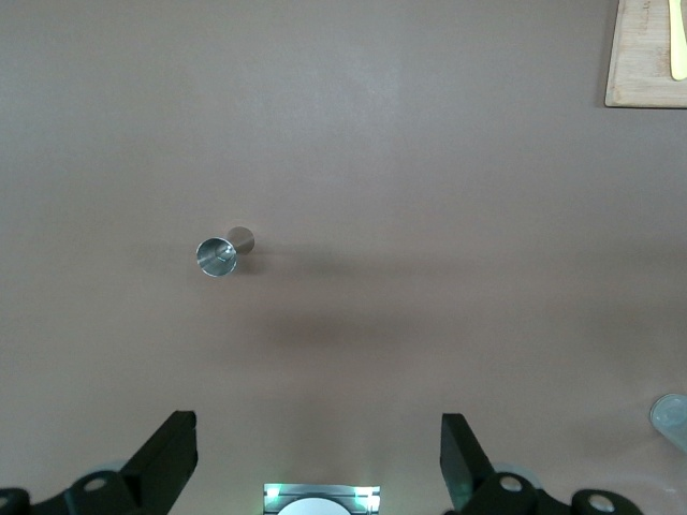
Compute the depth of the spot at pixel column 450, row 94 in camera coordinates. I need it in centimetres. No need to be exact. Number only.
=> 56
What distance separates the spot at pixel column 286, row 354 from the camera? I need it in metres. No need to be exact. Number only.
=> 0.65
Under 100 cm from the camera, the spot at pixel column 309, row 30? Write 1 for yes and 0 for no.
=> 1
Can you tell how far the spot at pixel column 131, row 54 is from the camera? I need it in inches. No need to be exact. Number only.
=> 21
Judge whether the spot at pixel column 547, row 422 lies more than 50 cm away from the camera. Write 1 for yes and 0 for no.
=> 1
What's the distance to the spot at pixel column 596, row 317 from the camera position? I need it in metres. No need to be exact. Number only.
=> 0.64
